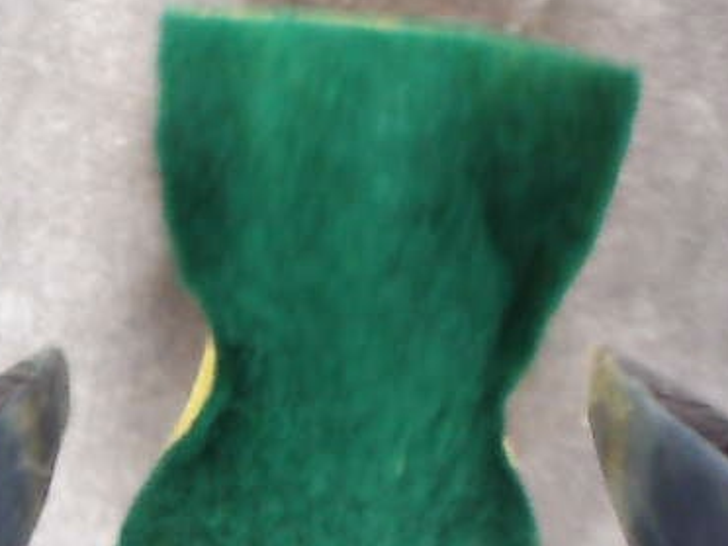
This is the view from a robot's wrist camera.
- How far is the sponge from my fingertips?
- roughly 3.5 centimeters
